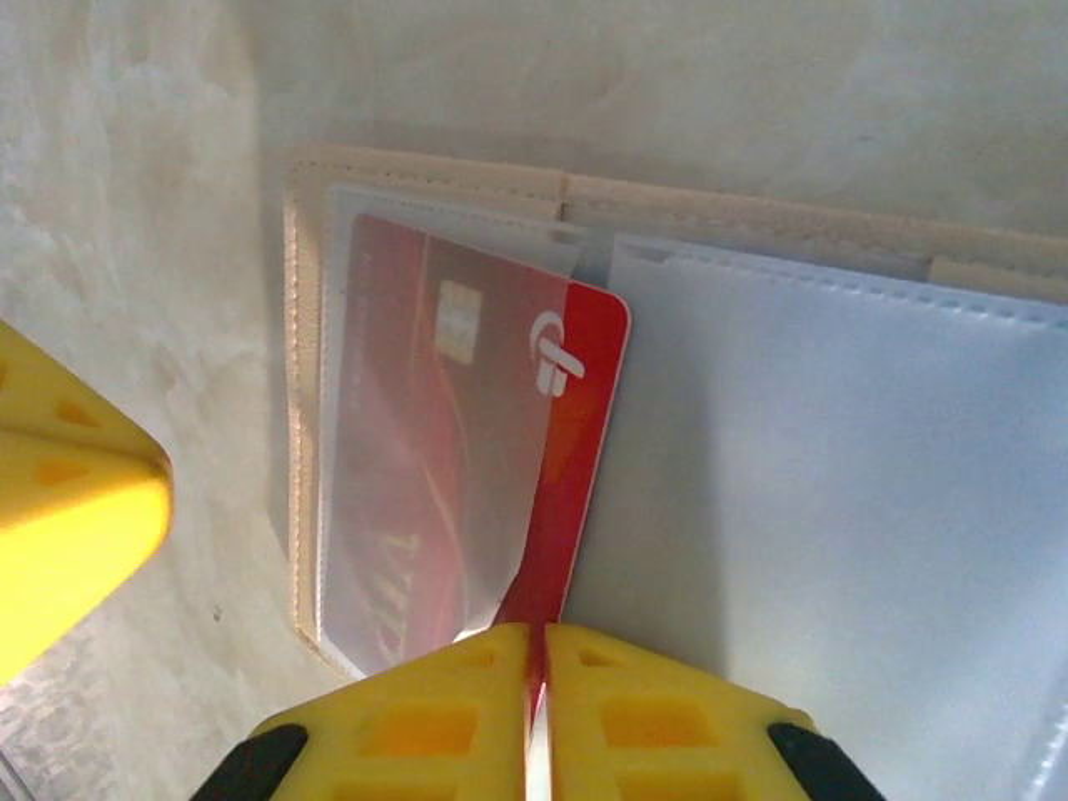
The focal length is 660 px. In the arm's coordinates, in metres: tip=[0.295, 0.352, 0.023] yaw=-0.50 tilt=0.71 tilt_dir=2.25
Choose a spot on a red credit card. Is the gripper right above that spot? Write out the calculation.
Red credit card: at (439, 438)
Spot straight below the gripper: (559, 640)
Offset right in the picture ~ -0.022 m
Offset up in the picture ~ 0.028 m
Picture right, in the arm's axes = (cos(yaw), sin(yaw)) = (cos(-0.50), sin(-0.50)) = (0.878, -0.479)
Picture up, in the arm's axes = (-sin(yaw), cos(yaw)) = (0.479, 0.878)
Move = offset right * picture right + offset up * picture up = -0.022 * (0.878, -0.479) + 0.028 * (0.479, 0.878) = (-0.006, 0.035) m
New position = tip + move = (0.295, 0.352) + (-0.006, 0.035) = (0.289, 0.387) m
Length of the move = sqrt((-0.006)**2 + 0.035**2) = 0.036 m
Lined up (within 0.02 m)? 0.036 >= 0.02, so no
